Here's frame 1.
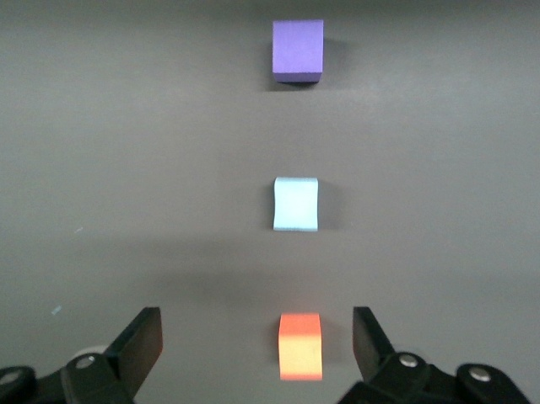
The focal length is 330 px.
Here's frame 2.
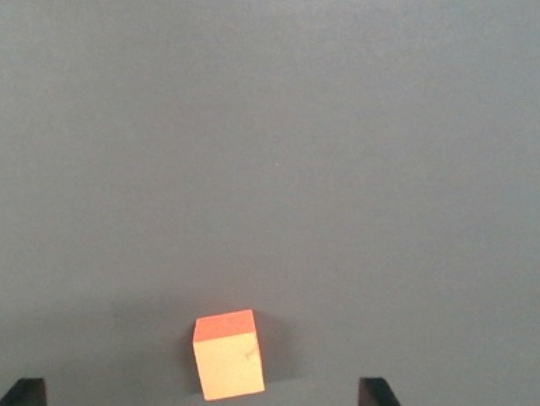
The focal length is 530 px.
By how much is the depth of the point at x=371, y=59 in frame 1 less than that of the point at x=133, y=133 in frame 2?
0.075 meters
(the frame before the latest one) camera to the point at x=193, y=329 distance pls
~0.537 meters
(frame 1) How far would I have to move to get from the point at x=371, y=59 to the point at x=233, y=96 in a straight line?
~0.200 meters
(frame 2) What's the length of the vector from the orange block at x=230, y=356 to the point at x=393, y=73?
~0.320 meters
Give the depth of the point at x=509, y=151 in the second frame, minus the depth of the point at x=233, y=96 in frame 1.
0.084 meters
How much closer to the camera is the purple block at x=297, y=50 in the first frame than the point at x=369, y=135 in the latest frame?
0.142 meters
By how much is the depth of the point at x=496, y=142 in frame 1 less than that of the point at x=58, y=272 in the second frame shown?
0.089 meters
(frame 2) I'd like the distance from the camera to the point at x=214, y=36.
~0.516 meters
